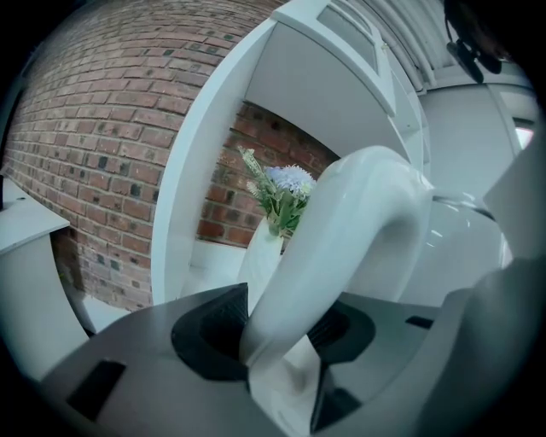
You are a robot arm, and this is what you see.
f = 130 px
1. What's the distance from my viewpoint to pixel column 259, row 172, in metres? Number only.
0.205
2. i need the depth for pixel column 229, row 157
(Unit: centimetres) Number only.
38.0
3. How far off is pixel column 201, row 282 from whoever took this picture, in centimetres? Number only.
28.3
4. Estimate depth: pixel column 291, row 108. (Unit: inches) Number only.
11.6
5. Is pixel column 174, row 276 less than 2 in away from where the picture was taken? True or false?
false
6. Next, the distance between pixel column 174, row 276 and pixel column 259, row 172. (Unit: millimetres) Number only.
205
